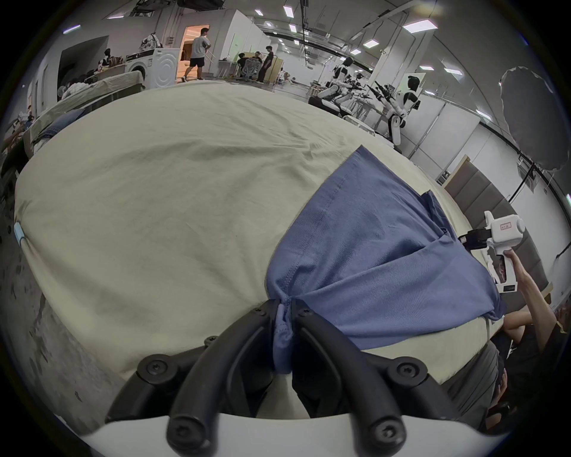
[request] How far does pixel <409, 170> lie from the point of view of this shot? Answer in centimeters.
[reply] 59.9 centimetres or so.
[request] What depth does the camera see pixel <393, 110> at? Answer in centimeters.
[reply] I'd estimate 176.8 centimetres.
[request] What's the range from the camera to pixel <348, 180>? Answer in centimeters.
[reply] Around 23.1 centimetres.
[request] distance pixel <382, 139> and pixel <187, 229>
Answer in centimeters.
[reply] ~280.3 centimetres
[request] So how far away from us is pixel <288, 273> in this picture? Answer in centimeters.
[reply] About 10.9 centimetres from the camera.
[request] How far away from the viewer does pixel <290, 181> sit? Answer in centimeters.
[reply] Roughly 18.7 centimetres.
[request] Where along the depth axis is pixel <382, 139>, counting from the camera? Answer in centimeters.
[reply] 204.4 centimetres or so.
